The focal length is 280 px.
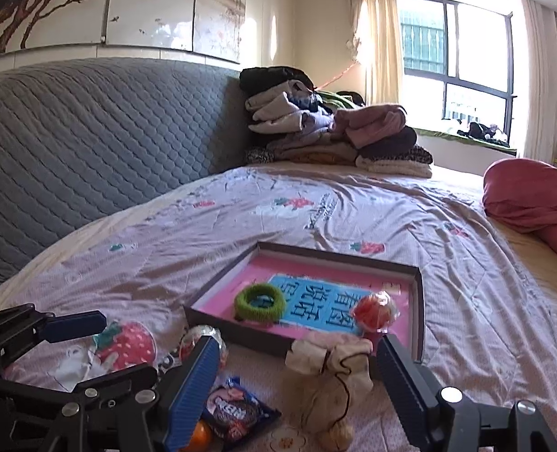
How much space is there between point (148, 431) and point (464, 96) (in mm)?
3863

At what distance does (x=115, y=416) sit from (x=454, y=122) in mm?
3440

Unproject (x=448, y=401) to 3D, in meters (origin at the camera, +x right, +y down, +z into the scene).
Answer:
(0.051, 0.052, 0.061)

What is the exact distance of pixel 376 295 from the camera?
0.312 metres

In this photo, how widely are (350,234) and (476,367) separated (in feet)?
1.340

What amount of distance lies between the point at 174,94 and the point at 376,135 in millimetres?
930

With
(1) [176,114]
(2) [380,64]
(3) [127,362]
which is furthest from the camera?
(2) [380,64]

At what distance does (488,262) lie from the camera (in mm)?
474

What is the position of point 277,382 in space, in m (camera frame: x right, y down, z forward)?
(-0.003, 0.164, 0.260)

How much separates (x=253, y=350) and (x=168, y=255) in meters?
0.317

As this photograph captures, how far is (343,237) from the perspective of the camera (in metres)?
0.599

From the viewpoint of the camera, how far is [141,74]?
879mm

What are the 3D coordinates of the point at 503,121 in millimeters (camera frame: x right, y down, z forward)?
(2737, -1469, 2478)

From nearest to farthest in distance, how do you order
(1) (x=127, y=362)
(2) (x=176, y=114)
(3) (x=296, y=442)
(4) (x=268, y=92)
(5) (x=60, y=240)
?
(3) (x=296, y=442) < (1) (x=127, y=362) < (5) (x=60, y=240) < (2) (x=176, y=114) < (4) (x=268, y=92)

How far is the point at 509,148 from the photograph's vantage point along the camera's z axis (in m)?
2.113

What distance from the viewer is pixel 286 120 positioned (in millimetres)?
1385

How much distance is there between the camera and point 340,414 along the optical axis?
0.631 ft

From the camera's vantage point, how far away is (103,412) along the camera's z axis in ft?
0.207

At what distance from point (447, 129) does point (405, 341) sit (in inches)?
120.59

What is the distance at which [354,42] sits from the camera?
2299mm

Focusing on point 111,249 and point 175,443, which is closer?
point 175,443

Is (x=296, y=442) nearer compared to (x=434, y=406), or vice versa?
(x=434, y=406)
